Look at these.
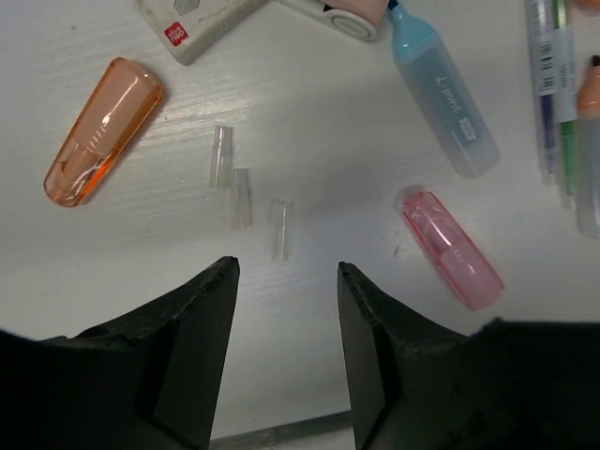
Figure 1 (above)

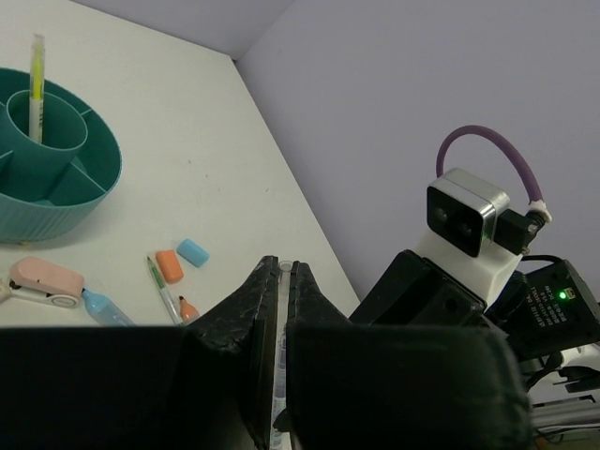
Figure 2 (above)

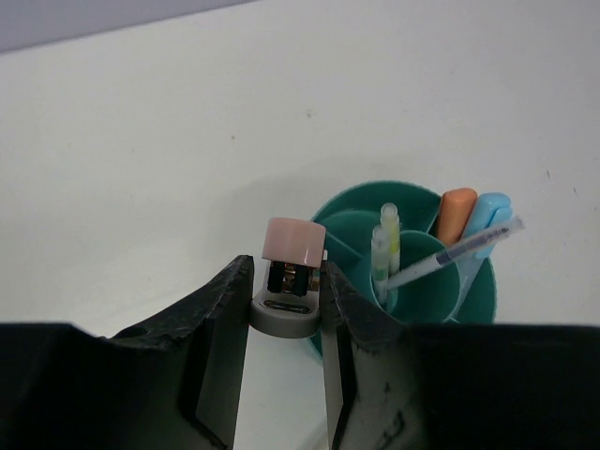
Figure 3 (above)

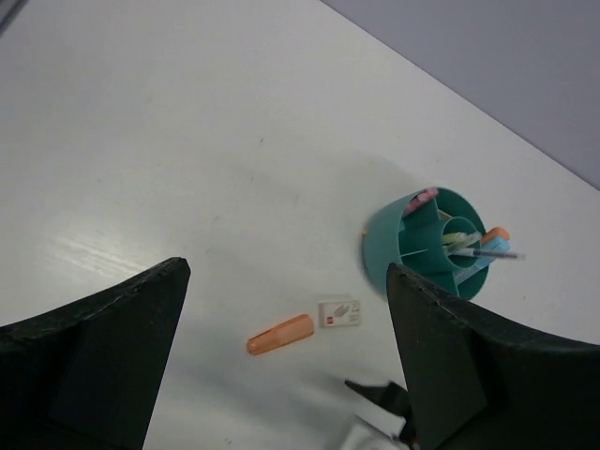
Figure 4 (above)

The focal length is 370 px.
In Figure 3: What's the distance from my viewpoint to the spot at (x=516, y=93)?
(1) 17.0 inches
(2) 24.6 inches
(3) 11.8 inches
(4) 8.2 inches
(1)
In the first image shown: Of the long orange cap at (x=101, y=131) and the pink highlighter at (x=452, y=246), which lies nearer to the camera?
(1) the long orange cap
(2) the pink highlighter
(1)
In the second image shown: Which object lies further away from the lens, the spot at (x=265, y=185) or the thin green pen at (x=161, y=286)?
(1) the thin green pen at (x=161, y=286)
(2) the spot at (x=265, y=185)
(2)
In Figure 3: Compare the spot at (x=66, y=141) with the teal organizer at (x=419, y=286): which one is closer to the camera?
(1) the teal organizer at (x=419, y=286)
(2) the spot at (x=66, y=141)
(1)
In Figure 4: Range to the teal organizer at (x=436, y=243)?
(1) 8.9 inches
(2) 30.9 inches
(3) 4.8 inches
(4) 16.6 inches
(4)
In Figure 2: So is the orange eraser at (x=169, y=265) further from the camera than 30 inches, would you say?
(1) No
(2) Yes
(1)
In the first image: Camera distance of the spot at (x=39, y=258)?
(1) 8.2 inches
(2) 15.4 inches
(1)
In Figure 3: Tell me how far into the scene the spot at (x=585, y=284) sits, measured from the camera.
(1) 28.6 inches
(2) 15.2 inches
(2)
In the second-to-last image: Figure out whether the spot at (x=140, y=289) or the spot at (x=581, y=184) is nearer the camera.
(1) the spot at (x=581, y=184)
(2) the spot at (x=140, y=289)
(2)
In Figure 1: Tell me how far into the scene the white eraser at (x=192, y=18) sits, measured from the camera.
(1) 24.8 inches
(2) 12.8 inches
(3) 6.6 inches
(3)
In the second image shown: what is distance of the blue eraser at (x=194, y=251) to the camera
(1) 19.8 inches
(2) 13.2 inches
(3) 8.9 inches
(1)
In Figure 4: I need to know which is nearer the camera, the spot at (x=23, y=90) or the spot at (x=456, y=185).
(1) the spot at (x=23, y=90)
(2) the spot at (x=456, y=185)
(1)
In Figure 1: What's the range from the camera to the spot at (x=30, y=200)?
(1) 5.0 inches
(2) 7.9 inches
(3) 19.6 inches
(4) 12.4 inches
(2)
